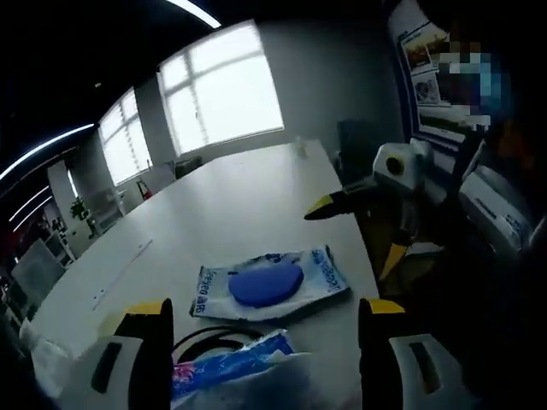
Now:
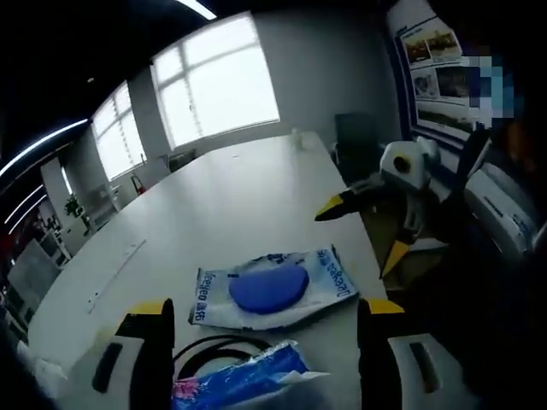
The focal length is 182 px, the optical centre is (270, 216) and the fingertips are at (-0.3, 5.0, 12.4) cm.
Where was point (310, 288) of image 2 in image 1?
[304, 284]
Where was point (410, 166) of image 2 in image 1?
[404, 168]
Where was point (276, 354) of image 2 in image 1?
[267, 342]
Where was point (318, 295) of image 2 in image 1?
[311, 291]
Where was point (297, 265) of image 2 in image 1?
[293, 263]
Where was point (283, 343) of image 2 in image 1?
[274, 332]
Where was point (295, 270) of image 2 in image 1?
[290, 268]
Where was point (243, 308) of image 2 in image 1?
[240, 302]
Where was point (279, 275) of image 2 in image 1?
[275, 272]
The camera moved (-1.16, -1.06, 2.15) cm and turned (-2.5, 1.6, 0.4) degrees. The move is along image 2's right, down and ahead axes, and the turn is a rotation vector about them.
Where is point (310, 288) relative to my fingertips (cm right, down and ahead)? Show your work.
Match in image 1: (304, 284)
Lens distortion: too large to triangulate
Depth ≈ 21.8 cm
Right of the camera ≈ 5.2 cm
Down from the camera ≈ 9.2 cm
From the fingertips = (right, down, depth) - fingertips = (5.2, 9.2, 21.8) - (-0.3, 5.0, 12.4) = (5.5, 4.2, 9.4) cm
Would the fingertips close on that exact spot? no
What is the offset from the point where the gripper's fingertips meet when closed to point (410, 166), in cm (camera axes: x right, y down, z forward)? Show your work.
Match in image 1: (404, 168)
Lens distortion: too large to triangulate
Depth ≈ 17.0 cm
Right of the camera ≈ 17.6 cm
Down from the camera ≈ -6.3 cm
From the fingertips = (right, down, depth) - fingertips = (17.6, -6.3, 17.0) - (-0.3, 5.0, 12.4) = (17.9, -11.3, 4.6) cm
Would the fingertips close on that exact spot? no
